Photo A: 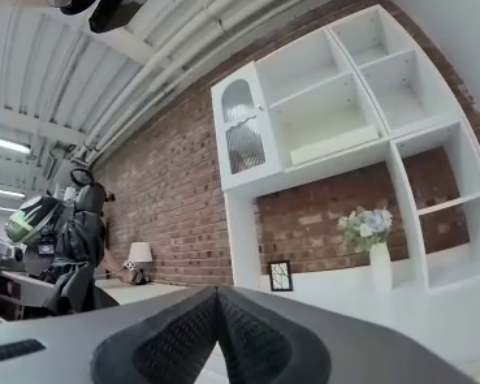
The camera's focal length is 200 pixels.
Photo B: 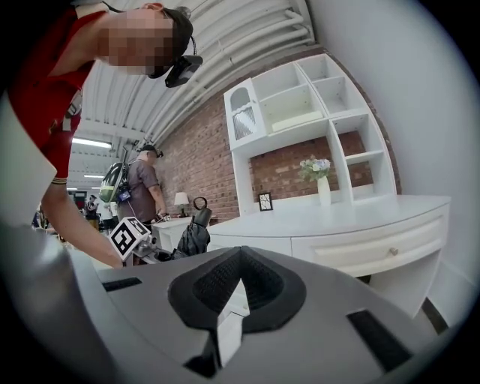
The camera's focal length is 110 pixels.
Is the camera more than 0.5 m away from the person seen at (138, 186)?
yes
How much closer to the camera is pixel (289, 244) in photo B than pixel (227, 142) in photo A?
0.64 m
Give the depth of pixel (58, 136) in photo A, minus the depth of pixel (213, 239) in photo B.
1.73 m
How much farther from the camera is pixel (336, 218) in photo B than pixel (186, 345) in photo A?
0.24 m
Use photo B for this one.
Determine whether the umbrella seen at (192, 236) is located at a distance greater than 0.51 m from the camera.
no
